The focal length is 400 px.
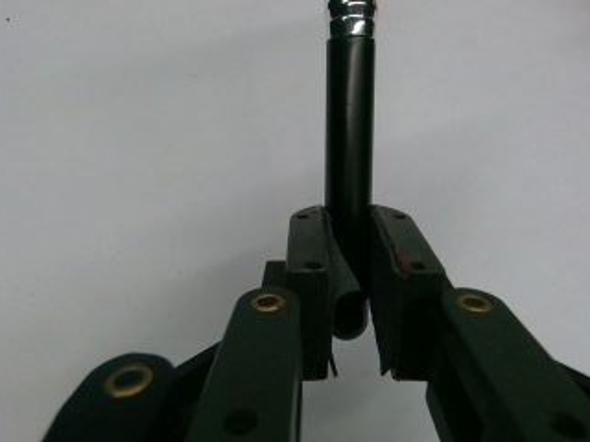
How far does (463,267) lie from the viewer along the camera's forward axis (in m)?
0.14

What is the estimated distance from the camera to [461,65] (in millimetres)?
198

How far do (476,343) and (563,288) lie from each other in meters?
0.11

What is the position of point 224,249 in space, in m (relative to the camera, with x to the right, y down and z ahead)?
(-0.026, 0.010, 0.146)

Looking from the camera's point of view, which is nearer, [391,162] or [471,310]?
[471,310]

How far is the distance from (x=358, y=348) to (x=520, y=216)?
0.09m

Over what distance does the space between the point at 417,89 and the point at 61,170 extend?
0.16 metres

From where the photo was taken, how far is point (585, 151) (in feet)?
0.56

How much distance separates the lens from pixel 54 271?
141 mm

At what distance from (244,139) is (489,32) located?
0.15 meters

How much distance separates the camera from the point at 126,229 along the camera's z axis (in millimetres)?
150

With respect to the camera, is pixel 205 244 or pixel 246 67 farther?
pixel 246 67

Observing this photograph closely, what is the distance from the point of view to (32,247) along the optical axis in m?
0.14

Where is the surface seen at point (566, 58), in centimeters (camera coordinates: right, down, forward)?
(14.1, -8.5, 20.1)

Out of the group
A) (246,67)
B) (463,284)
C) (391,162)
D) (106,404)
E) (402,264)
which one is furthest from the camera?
(246,67)

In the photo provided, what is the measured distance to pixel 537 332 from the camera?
5.23 inches

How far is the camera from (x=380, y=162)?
0.547 ft
